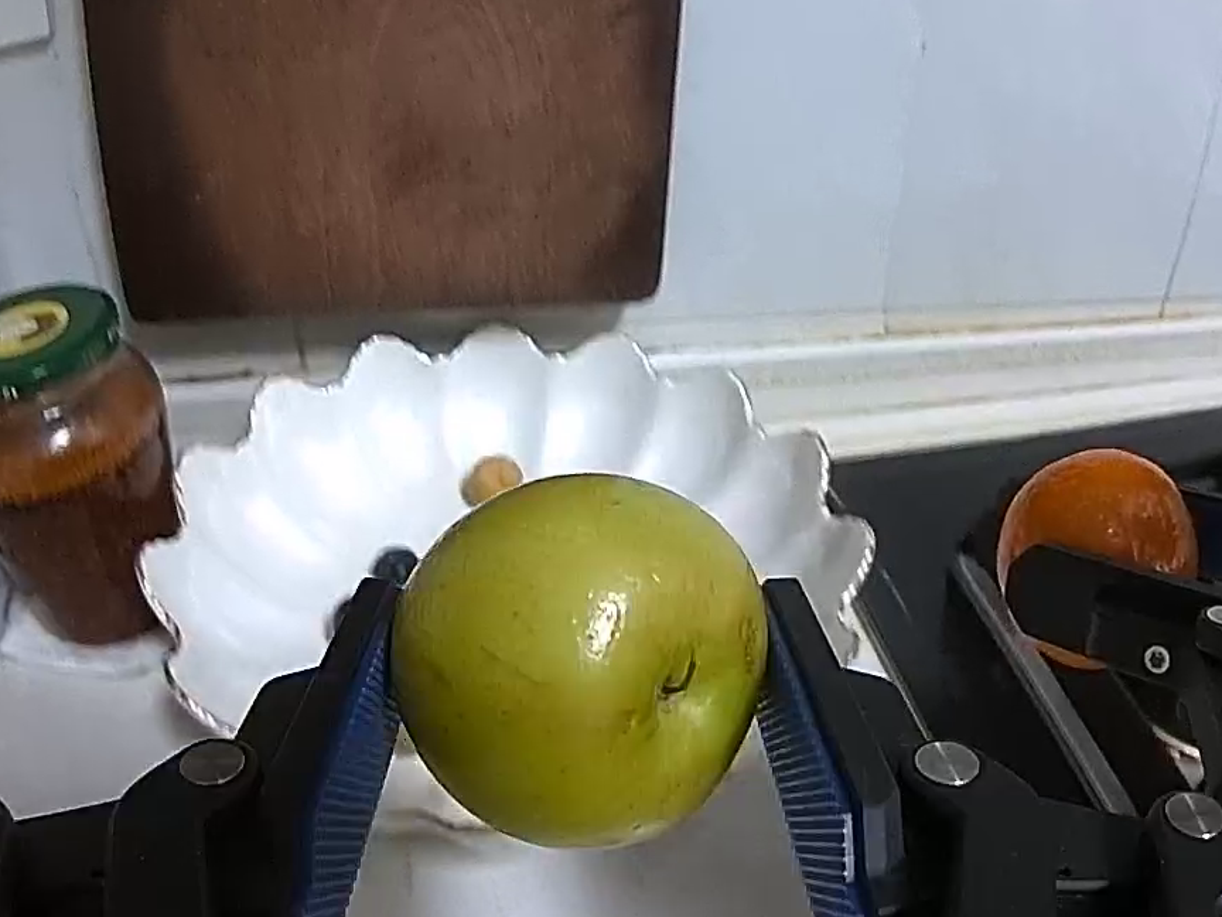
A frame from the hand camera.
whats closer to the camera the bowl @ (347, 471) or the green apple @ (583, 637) green apple
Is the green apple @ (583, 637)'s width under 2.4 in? Yes.
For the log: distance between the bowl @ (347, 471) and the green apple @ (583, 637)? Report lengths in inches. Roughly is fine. 13
